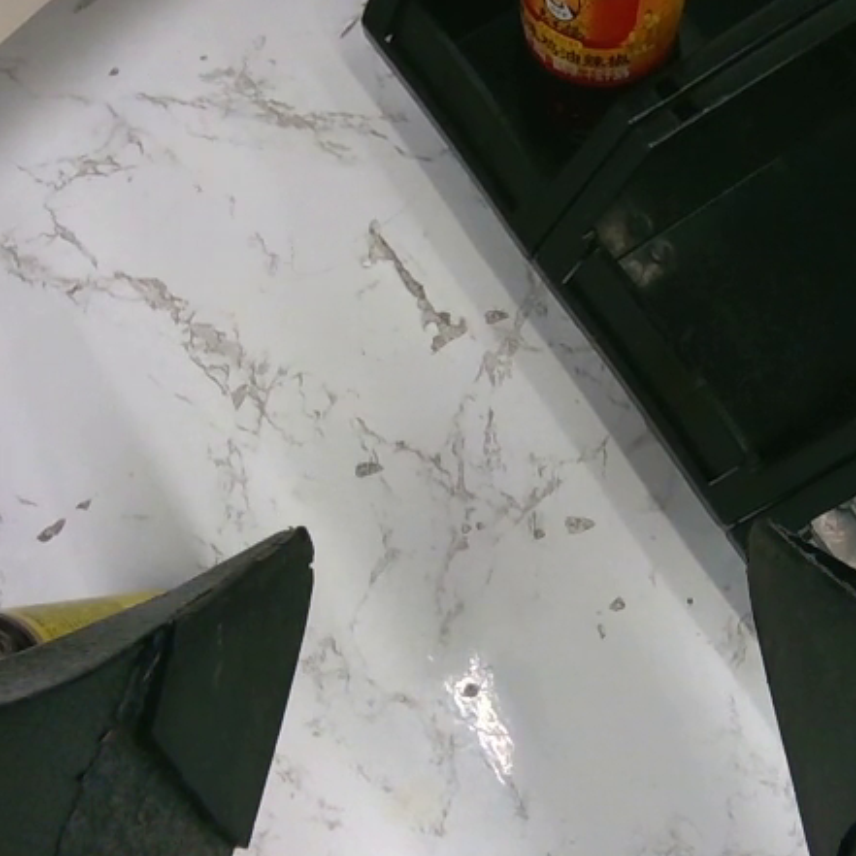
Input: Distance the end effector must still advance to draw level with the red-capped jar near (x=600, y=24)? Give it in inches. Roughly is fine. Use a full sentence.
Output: The forward distance from the fingertips along the gripper's pointing direction to the red-capped jar near (x=600, y=24) is 7 in.
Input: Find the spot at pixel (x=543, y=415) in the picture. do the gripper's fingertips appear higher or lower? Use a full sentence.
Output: In the picture, the gripper's fingertips appear lower than the spot at pixel (x=543, y=415).
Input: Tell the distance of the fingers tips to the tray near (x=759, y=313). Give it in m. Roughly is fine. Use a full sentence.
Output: The tray near (x=759, y=313) is located 0.20 m from the end effector's fingertips.
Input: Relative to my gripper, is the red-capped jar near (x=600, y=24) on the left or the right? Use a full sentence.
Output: Measured against the claw, the red-capped jar near (x=600, y=24) lies right.
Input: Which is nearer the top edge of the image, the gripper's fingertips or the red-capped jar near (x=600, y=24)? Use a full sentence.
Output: The red-capped jar near (x=600, y=24) is nearer the top of the image than the gripper's fingertips.
